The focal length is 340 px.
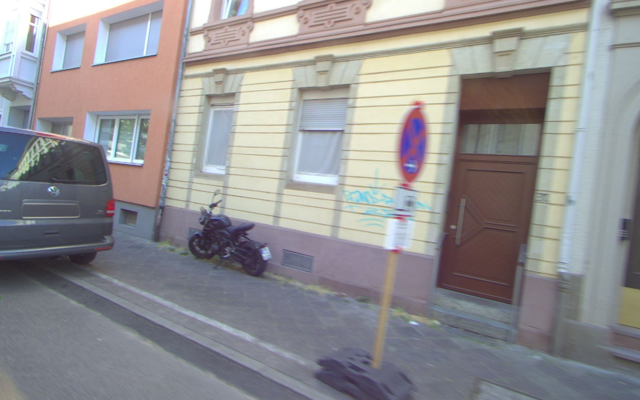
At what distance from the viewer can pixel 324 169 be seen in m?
6.38

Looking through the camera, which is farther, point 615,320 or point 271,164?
point 271,164

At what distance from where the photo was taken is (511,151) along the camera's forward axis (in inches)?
203

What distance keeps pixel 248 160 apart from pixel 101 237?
9.69 ft

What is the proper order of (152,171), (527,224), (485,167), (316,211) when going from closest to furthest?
(527,224)
(485,167)
(316,211)
(152,171)

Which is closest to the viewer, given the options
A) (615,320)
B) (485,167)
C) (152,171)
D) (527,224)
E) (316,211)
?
(615,320)

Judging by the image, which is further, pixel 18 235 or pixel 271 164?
pixel 271 164

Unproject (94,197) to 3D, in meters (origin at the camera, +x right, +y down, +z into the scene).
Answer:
(-3.28, -0.03, 5.00)

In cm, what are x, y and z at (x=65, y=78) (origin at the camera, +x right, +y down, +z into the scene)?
(-836, -383, 1137)

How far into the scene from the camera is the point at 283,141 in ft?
21.8

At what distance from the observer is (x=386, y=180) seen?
5492 millimetres

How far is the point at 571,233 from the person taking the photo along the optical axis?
4132 mm

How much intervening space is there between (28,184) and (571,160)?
6831 mm

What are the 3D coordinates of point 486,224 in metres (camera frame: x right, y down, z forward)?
(2.56, 0.36, 5.27)

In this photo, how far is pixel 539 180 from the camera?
4.97m

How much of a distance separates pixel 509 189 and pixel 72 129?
1208cm

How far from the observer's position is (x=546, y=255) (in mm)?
4315

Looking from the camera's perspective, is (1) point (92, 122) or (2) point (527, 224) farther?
(1) point (92, 122)

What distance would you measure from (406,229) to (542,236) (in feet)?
8.66

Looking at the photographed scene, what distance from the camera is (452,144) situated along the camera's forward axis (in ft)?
16.7

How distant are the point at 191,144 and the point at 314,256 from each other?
13.7 ft

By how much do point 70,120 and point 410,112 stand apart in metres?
12.6

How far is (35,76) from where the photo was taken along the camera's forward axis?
41.8ft
